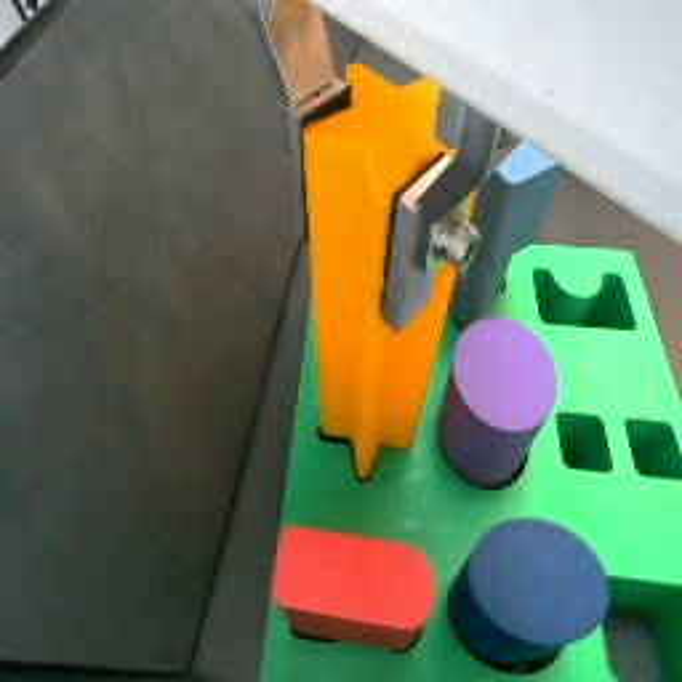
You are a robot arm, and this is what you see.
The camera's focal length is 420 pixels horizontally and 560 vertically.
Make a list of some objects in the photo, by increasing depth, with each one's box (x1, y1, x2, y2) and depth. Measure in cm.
dark blue cylinder: [448, 519, 610, 669], 16.0 cm
red block: [272, 527, 434, 650], 16.3 cm
purple cylinder: [437, 317, 557, 488], 19.9 cm
blue-gray block: [450, 141, 559, 328], 20.5 cm
green board with holes: [261, 248, 682, 682], 23.7 cm

